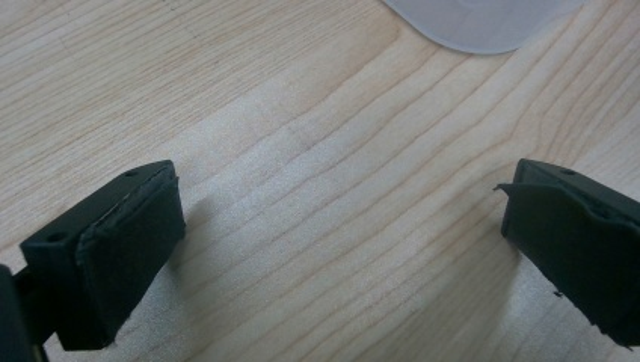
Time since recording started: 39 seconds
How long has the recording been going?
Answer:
39 seconds
How far does the camera sit from the surface at 536,30 in cm?
Answer:
12.6 cm.
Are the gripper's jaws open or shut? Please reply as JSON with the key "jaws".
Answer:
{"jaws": "open"}
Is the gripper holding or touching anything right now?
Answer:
No, the gripper doesn't appear to be holding anything.
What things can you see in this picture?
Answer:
I can see two dark gripper fingers, a light wood-grain surface and part of a pale, translucent object with a rounded edge.
How far from the camera would you say the spot at 485,23 is in cm?
Answer:
12.6 cm.
